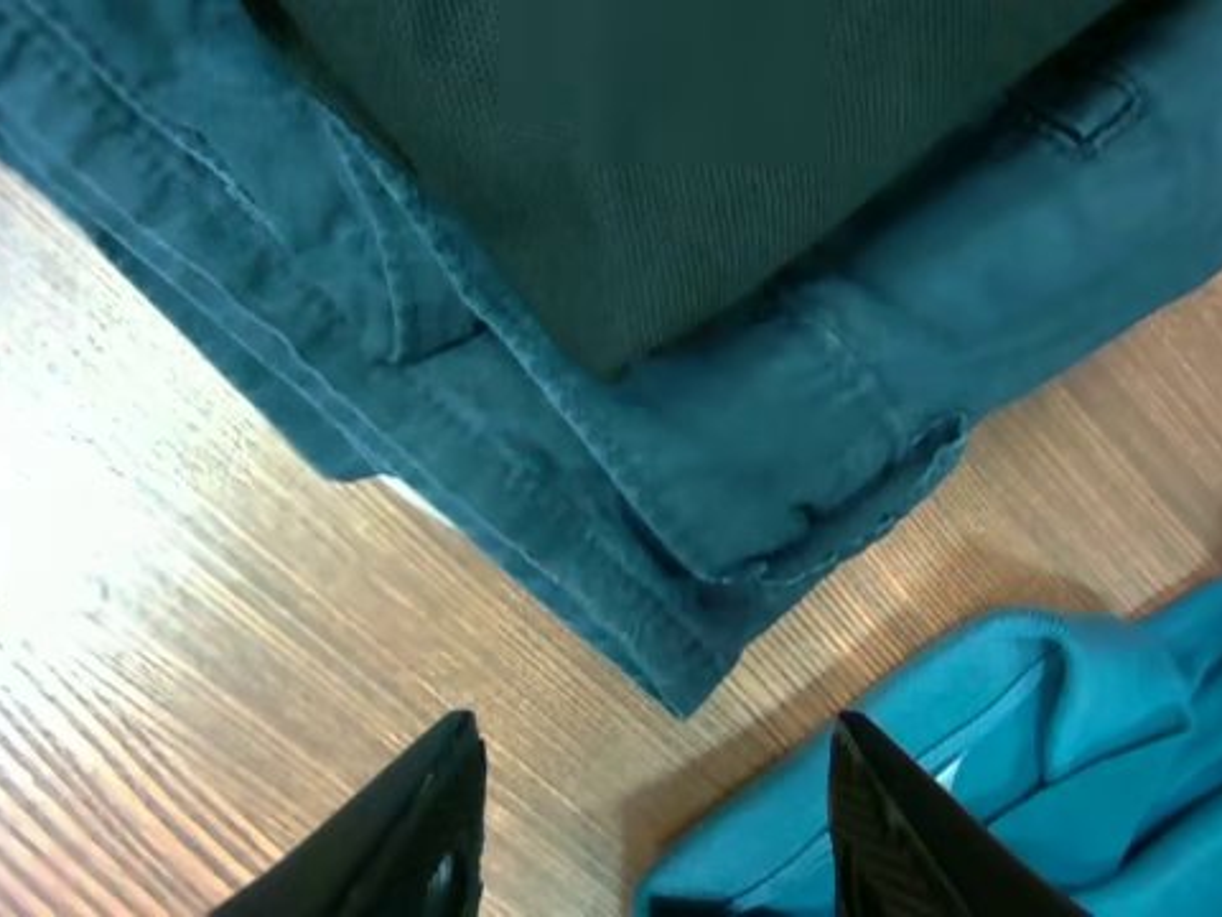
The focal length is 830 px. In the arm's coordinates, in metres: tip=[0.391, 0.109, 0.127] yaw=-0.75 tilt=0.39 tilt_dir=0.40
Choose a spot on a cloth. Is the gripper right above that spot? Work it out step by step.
Cloth: pixel (665, 495)
Going straight down, the gripper lands at: (615, 634)
Error right in the picture ≈ 0.006 m
Error up in the picture ≈ 0.026 m
Picture right, in the arm's axes = (cos(yaw), sin(yaw)) = (cos(-0.75), sin(-0.75)) = (0.732, -0.682)
Picture up, in the arm's axes = (-sin(yaw), cos(yaw)) = (0.682, 0.732)
Move = error right · picture right + error up · picture up = 0.006 · (0.732, -0.682) + 0.026 · (0.682, 0.732) = (0.022, 0.015) m
Target = tip + move = (0.391, 0.109) + (0.022, 0.015) = (0.413, 0.124) m
Distance to move = √(0.022² + 0.015²) = 0.027 m
Lined up (within 0.02 m)? 0.027 ≥ 0.02, so no
